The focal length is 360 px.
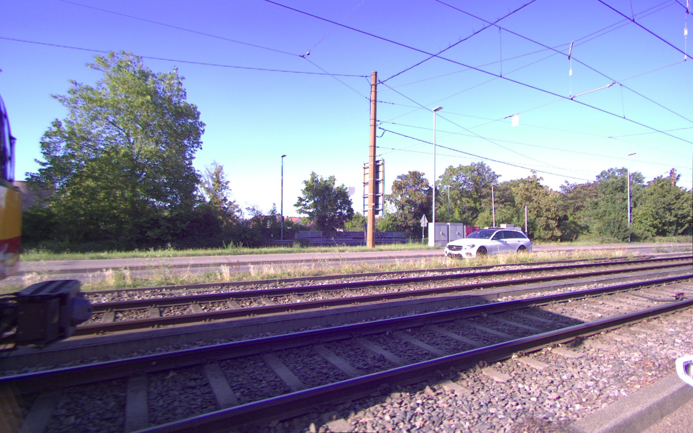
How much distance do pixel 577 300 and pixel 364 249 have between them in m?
12.0

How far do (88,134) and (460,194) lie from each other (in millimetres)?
49715

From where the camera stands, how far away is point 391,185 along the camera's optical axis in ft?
160

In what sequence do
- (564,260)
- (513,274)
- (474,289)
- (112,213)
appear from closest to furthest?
(474,289), (513,274), (564,260), (112,213)

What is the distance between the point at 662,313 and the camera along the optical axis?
6.04 metres

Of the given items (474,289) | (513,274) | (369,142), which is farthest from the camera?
(369,142)

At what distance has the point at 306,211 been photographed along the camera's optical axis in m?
37.8

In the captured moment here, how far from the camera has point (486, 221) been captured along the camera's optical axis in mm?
34300

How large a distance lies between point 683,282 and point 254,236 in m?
27.8

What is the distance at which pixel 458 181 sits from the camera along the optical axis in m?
58.7

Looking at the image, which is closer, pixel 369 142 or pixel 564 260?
pixel 564 260

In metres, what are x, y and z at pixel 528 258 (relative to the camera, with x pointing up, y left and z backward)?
(-1.49, -7.01, -13.88)

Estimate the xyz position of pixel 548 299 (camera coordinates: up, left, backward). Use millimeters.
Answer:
(-1533, -3981, -7085)

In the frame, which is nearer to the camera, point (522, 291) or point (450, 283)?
point (522, 291)

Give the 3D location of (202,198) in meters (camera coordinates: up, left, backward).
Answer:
(1.86, 14.08, -34.17)

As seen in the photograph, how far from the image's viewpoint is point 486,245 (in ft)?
54.8

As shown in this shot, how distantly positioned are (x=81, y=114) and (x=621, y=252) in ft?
113

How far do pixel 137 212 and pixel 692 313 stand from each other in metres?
32.0

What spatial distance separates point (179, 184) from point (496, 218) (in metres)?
27.2

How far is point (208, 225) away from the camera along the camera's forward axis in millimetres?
29873

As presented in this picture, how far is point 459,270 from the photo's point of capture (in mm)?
10399

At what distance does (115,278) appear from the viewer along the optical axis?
7.89 metres
